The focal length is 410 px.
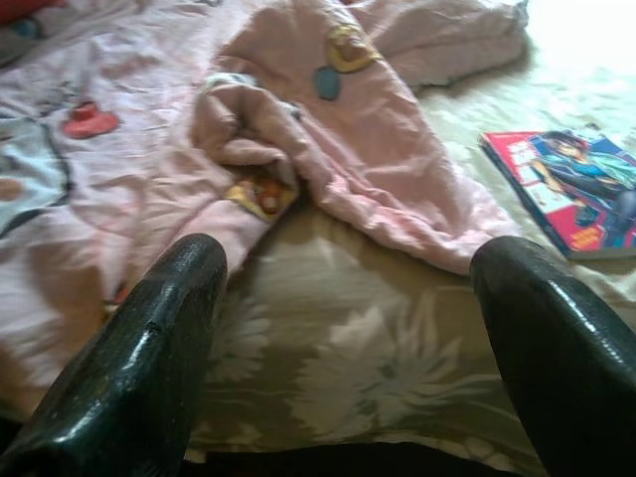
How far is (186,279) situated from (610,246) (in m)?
0.331

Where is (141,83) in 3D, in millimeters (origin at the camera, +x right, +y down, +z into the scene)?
(-201, -177, 452)

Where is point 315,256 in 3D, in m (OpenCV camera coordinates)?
(-0.004, 0.012, 0.298)

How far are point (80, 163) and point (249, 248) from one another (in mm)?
192

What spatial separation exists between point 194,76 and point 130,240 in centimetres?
27.6

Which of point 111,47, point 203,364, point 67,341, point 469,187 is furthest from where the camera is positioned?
point 111,47

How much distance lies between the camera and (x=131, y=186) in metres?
0.327

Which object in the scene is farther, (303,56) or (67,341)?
(303,56)

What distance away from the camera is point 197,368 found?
0.260ft

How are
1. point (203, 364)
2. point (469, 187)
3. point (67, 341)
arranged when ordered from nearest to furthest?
point (203, 364) < point (67, 341) < point (469, 187)

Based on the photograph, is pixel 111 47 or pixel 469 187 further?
pixel 111 47

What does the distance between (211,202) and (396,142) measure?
164mm

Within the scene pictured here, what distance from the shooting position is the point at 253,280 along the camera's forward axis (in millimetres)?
286

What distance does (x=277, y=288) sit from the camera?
0.285m

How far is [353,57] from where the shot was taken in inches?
14.67

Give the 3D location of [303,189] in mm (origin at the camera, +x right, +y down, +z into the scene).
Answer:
(-14, -42, 329)

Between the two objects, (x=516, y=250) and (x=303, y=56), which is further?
(x=303, y=56)

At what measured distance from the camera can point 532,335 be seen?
74mm

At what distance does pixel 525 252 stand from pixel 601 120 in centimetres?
48.5

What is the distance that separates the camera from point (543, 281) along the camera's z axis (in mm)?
73

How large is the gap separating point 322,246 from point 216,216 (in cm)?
8.2

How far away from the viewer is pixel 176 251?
0.289 feet

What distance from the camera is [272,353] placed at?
0.924 ft
